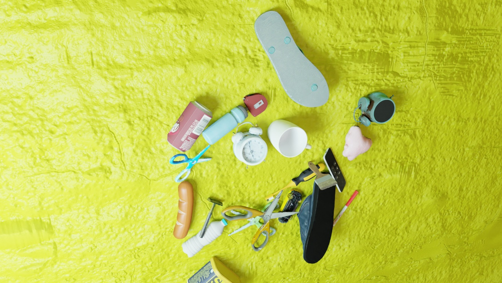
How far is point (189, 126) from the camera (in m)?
0.815
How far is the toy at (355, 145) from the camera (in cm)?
104.4
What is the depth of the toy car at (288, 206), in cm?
105.1
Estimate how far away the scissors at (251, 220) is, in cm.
104.2
